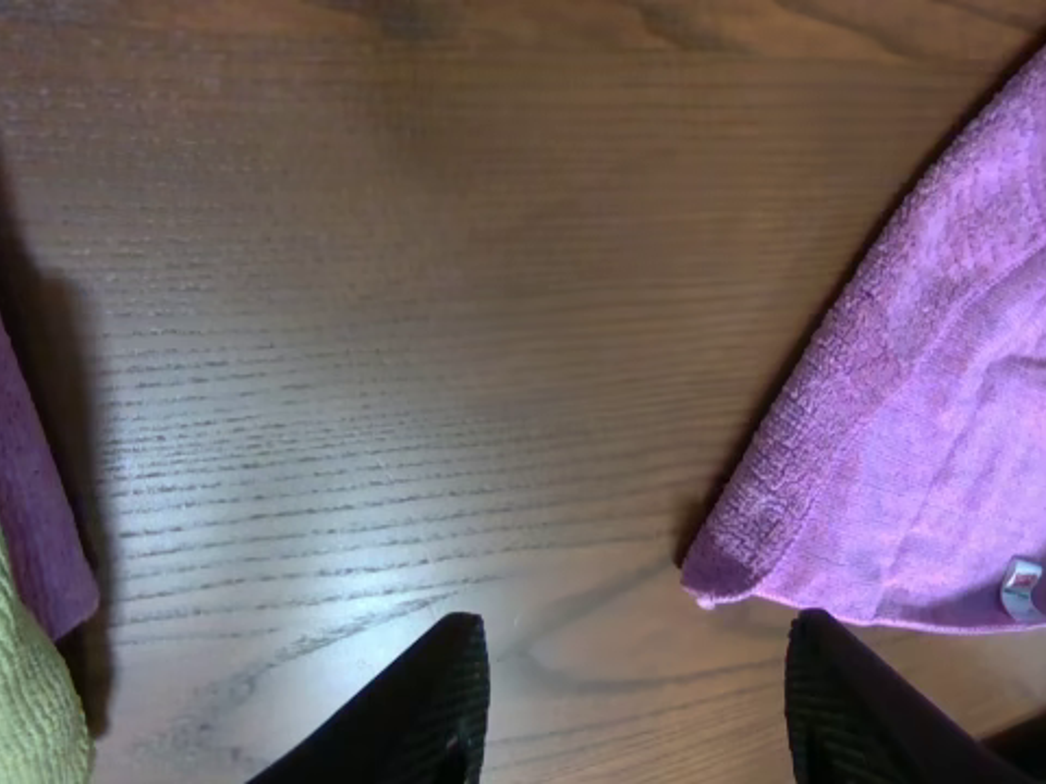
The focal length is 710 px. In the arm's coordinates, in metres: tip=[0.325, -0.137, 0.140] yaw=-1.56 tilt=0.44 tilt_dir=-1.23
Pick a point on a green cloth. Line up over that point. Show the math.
Green cloth: pixel (1, 708)
Where the gripper would land: (431, 364)
Offset right in the image ≈ -0.110 m
Offset up in the image ≈ -0.059 m
Image right, in the arm's axes = (cos(yaw), sin(yaw)) = (cos(-1.56), sin(-1.56)) = (0.011, -1.000)
Image up, in the arm's axes = (-sin(yaw), cos(yaw)) = (1.000, 0.011)
Move = offset right × image right + offset up × image up = -0.110 × (0.011, -1.000) + (-0.059) × (1.000, 0.011) = (-0.060, 0.109) m
Goal = tip + move = (0.325, -0.137) + (-0.060, 0.109) = (0.265, -0.028) m
Length of the move = √((-0.060)² + 0.109²) = 0.124 m
Already lined up (within 0.02 m)? 0.124 ≥ 0.02, so no
